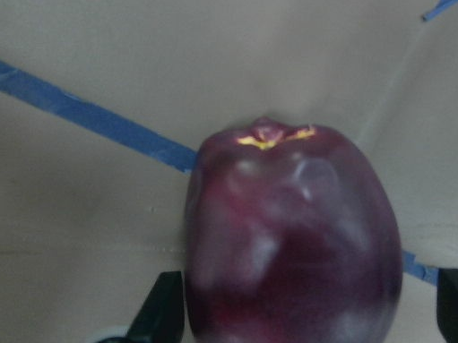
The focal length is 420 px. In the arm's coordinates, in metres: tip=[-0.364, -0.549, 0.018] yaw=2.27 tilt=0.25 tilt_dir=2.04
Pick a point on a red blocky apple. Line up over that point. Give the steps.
Red blocky apple: at (295, 253)
Spot straight below the gripper: (307, 278)
Gap right in the picture: about -0.008 m
Gap up in the picture: about 0.016 m
Picture right, in the arm's axes = (cos(yaw), sin(yaw)) = (cos(2.27), sin(2.27)) = (-0.644, 0.765)
Picture up, in the arm's axes = (-sin(yaw), cos(yaw)) = (-0.765, -0.644)
Move = gap right * picture right + gap up * picture up = -0.008 * (-0.644, 0.765) + 0.016 * (-0.765, -0.644) = (-0.007, -0.016) m
New position = tip + move = (-0.364, -0.549) + (-0.007, -0.016) = (-0.371, -0.565) m
Distance to move = sqrt((-0.007)^2 + (-0.016)^2) = 0.017 m
Lined up already (within 0.02 m)? 0.017 < 0.02, so yes
